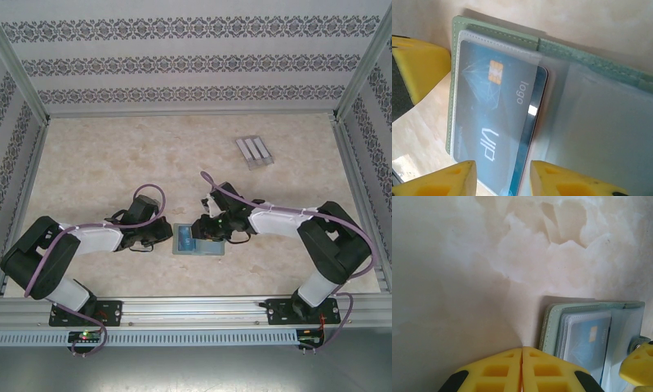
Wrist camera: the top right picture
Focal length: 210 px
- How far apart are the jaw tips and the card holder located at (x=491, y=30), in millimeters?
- Roughly 71 mm.
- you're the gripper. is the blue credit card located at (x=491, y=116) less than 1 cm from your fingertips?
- no
